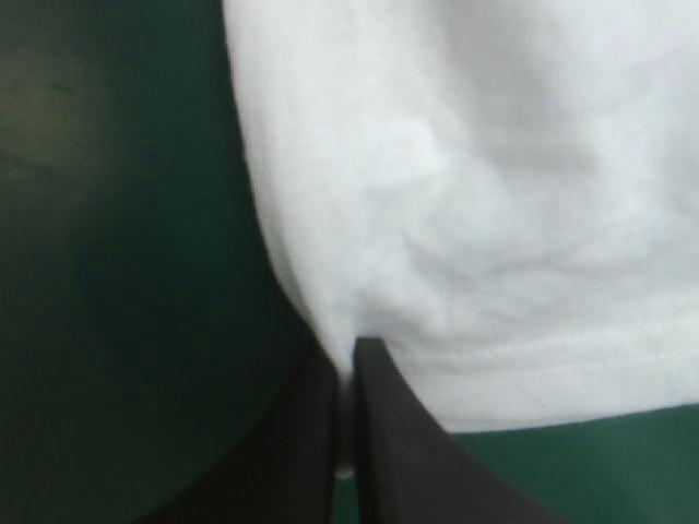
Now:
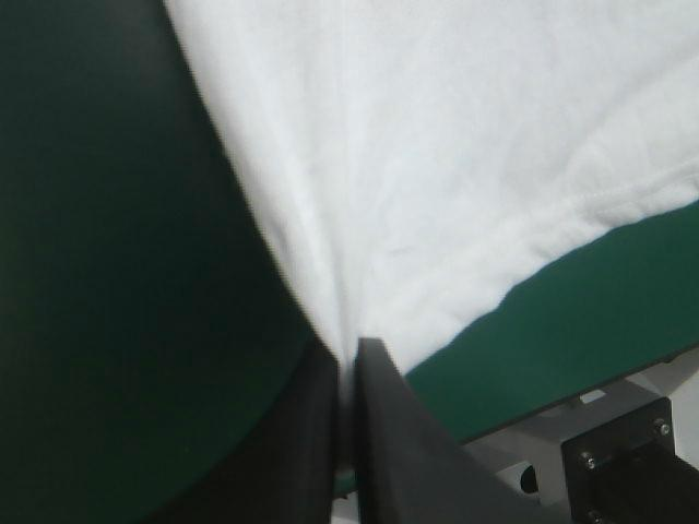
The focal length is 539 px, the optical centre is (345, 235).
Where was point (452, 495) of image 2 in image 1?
on the gripper
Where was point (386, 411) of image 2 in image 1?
on the gripper
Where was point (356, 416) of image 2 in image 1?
on the gripper
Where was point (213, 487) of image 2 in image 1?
on the gripper
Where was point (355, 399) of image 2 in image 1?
on the gripper
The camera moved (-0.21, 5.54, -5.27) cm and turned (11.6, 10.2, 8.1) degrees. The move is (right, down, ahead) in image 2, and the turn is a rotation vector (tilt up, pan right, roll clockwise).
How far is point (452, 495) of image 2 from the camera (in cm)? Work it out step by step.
Match in image 1: it moves with the camera, so can't triangulate
Depth ≈ 6.4 cm
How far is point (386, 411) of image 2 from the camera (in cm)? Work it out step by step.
Match in image 1: it moves with the camera, so can't triangulate
Depth ≈ 8.6 cm
